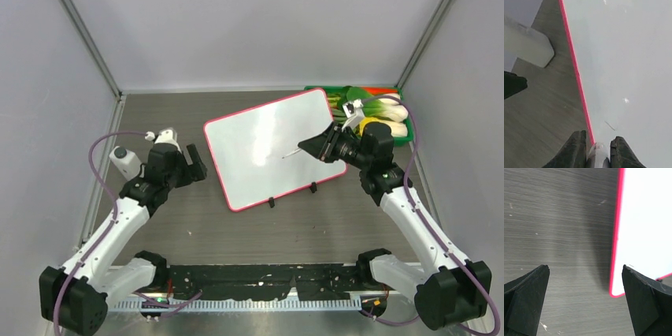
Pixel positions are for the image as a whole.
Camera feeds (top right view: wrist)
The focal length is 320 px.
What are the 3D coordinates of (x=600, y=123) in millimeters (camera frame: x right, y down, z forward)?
(17, 52, 422)

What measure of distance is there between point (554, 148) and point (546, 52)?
20.6 cm

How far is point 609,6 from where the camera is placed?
358 millimetres

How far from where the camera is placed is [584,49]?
15.97 inches

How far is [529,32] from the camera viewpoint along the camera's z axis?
66.9 cm

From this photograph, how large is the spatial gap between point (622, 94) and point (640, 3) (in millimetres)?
106

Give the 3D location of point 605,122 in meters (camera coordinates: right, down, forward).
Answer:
(0.023, 0.050, 0.415)

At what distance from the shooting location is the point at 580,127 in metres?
0.56

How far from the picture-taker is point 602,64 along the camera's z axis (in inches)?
15.32

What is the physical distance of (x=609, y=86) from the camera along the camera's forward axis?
0.39m

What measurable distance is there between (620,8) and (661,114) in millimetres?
122

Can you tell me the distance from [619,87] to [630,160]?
0.27m

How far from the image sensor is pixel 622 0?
0.34 meters

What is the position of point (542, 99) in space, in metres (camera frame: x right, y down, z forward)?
(-0.093, 0.032, 0.670)

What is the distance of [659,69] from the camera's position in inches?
13.00

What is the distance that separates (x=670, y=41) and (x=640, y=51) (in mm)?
39

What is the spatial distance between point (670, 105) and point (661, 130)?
35mm

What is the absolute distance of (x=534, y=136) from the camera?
646 mm
